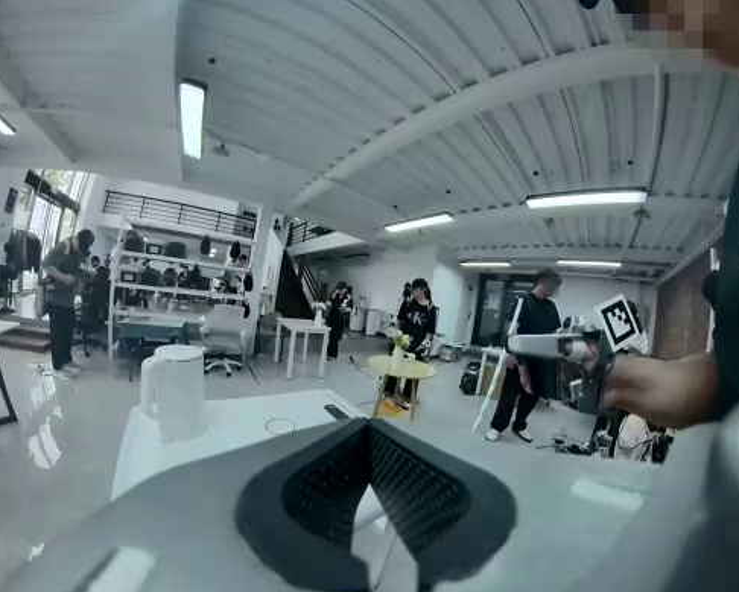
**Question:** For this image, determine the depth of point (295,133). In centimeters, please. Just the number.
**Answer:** 209

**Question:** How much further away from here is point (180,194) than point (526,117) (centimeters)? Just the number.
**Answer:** 474

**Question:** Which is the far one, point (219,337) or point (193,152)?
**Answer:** point (219,337)

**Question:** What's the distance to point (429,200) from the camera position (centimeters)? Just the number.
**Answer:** 329

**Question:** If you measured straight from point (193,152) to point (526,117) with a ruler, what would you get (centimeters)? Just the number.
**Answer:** 311

